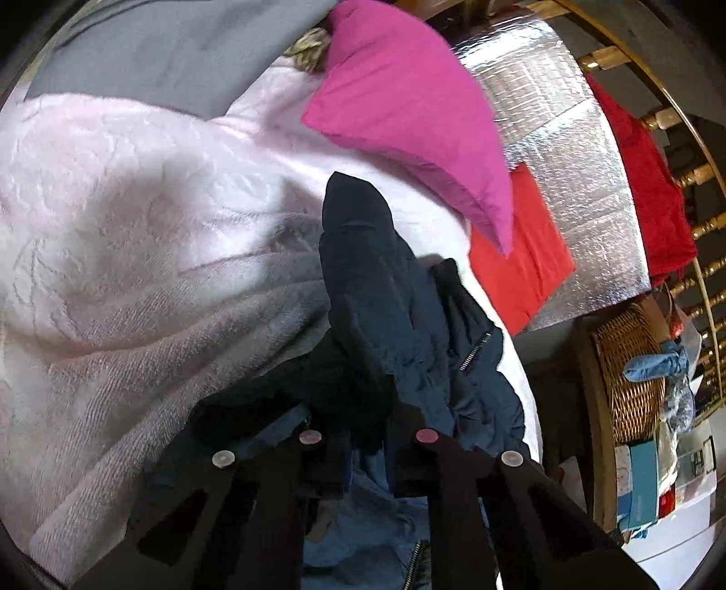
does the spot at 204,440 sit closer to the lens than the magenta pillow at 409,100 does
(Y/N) Y.
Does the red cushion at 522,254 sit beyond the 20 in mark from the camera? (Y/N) Y.
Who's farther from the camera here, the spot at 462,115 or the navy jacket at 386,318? The spot at 462,115.
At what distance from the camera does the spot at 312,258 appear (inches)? Roughly 8.6 in.
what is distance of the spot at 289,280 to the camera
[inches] Roughly 7.6 in.
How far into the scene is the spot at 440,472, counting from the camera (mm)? Roughly 62 mm.
